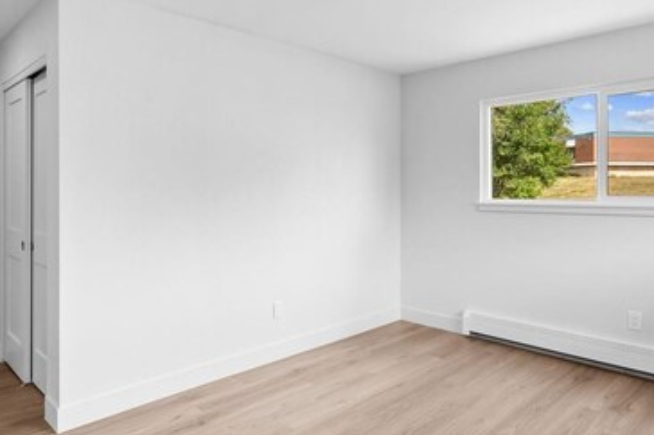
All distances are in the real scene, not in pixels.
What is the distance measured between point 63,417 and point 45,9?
234 centimetres

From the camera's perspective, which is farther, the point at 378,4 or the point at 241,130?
the point at 241,130

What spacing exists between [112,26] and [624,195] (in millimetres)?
3710

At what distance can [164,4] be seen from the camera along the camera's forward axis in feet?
9.60

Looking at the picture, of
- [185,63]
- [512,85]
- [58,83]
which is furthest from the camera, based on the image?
[512,85]

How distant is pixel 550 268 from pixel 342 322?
1.78 meters

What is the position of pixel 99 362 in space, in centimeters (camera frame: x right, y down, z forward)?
(-132, 83, 284)

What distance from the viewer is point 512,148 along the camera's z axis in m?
4.30

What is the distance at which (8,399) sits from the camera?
3068 mm

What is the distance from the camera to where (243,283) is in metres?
3.59

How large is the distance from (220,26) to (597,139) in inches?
117

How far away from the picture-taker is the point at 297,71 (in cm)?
390

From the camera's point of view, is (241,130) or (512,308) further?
(512,308)

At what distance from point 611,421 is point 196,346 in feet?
8.37

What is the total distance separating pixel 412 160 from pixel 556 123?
1330 mm

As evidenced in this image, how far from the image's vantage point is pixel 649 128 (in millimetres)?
3551

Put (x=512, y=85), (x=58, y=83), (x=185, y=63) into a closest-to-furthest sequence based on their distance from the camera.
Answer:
(x=58, y=83) < (x=185, y=63) < (x=512, y=85)

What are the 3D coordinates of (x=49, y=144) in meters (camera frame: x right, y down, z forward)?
(-1.66, -0.44, 2.83)

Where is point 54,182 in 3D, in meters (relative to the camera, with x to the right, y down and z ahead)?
(-1.53, -0.20, 2.68)

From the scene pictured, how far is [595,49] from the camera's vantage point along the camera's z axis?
364cm

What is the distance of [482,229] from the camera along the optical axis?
4.34 metres

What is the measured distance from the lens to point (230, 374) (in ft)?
11.5

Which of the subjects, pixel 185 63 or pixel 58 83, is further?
pixel 185 63
